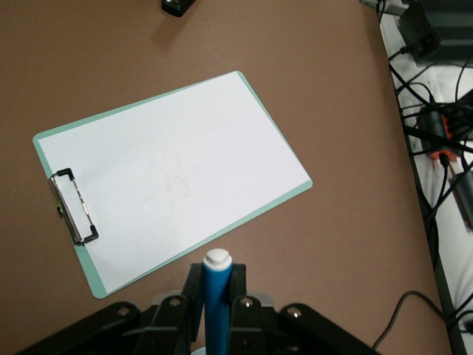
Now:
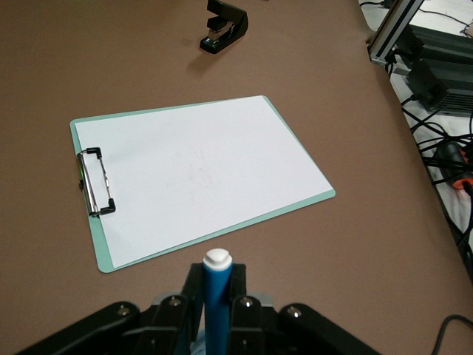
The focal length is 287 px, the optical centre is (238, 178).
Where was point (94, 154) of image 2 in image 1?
[67, 176]
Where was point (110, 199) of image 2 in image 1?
[91, 226]
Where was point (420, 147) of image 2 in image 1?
[404, 113]
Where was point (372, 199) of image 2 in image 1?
[348, 184]
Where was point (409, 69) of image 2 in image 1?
[405, 6]
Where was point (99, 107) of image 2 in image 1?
[60, 113]
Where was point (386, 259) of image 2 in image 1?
[357, 246]
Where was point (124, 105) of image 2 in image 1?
[87, 107]
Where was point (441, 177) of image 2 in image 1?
[420, 149]
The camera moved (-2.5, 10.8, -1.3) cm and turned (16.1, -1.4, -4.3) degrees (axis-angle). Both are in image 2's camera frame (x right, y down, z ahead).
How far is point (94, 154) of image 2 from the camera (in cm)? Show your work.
Match in image 1: (67, 176)
Lens distortion: small
With the camera's turn undone = (67, 176) rotated by (-16.1, 1.4, 4.3) degrees = (69, 245)
Shift in y = 245 - 154 = 91 px
Pixels from centre = 245 - 178 = 67 px
Depth = (focal length * move down - pixels from centre * move ahead) / shift = (287 * 10.8 - 67 * (-1.3)) / 91 = (3099.6 - (-87.1)) / 91 = 3186.7 / 91 = 35.0 cm
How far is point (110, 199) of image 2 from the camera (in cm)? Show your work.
Match in image 1: (91, 226)
Lens distortion: small
With the camera's turn undone = (91, 226) rotated by (-16.1, 1.4, 4.3) degrees = (81, 302)
Shift in y = 302 - 199 = 103 px
Pixels from centre = 302 - 178 = 124 px
Depth = (focal length * move down - pixels from centre * move ahead) / shift = (287 * 10.8 - 124 * (-1.3)) / 103 = (3099.6 - (-161.2)) / 103 = 3260.8 / 103 = 31.7 cm
